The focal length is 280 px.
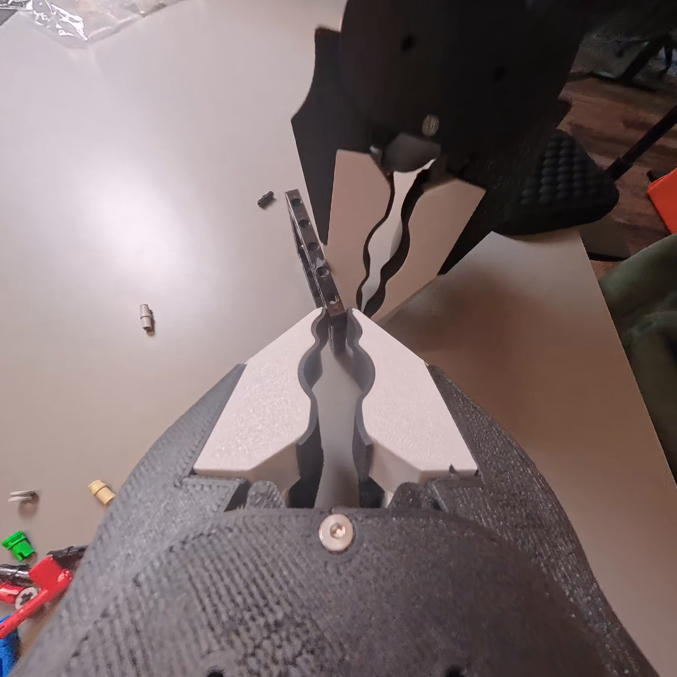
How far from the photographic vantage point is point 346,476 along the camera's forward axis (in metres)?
0.158

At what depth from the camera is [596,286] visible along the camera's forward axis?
9.85 inches

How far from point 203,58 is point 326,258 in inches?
12.78

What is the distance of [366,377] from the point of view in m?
0.097

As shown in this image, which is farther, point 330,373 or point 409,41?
point 330,373

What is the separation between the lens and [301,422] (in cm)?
7.5

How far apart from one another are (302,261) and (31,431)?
0.175 m

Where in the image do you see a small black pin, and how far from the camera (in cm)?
[266,199], 22.7 cm

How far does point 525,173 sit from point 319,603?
145 mm

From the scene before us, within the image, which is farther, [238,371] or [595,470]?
[595,470]

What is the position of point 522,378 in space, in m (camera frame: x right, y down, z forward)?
(0.130, 0.028, 0.201)

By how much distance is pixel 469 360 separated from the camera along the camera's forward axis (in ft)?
0.657

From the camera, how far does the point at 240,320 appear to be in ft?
0.608

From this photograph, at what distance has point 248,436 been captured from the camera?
0.235 ft

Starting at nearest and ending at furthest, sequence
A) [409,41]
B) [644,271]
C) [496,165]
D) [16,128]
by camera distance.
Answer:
[409,41], [496,165], [16,128], [644,271]

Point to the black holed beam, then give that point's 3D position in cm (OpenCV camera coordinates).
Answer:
[313,252], at (-1.3, -4.5, 14.9)

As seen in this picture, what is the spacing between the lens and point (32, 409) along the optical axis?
147 mm

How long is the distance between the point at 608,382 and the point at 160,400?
0.304 metres

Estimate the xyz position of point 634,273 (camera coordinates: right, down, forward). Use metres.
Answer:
(0.294, -0.065, 0.283)

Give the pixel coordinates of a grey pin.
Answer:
[146,317]

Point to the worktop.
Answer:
(110, 183)

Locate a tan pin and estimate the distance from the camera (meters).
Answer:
(101, 492), 0.134 meters
